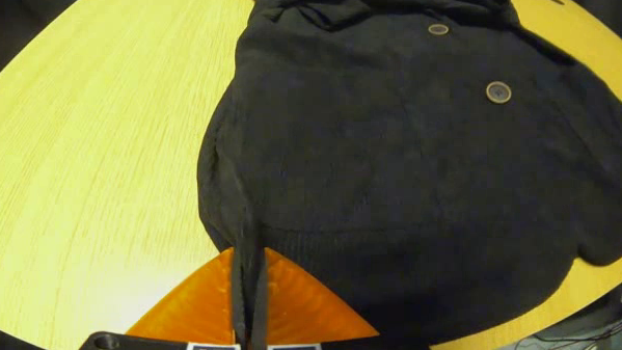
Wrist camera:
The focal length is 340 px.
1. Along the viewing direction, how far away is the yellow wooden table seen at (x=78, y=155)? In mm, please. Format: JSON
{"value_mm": 171}
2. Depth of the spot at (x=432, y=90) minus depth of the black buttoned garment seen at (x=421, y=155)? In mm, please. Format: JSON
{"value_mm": 36}
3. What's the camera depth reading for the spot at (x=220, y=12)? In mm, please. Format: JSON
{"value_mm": 299}
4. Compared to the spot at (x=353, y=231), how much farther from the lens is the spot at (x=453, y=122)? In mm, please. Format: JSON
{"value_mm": 49}
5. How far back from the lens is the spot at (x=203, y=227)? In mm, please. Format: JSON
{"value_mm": 158}
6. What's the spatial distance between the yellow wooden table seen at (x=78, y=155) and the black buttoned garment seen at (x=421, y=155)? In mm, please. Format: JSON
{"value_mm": 214}
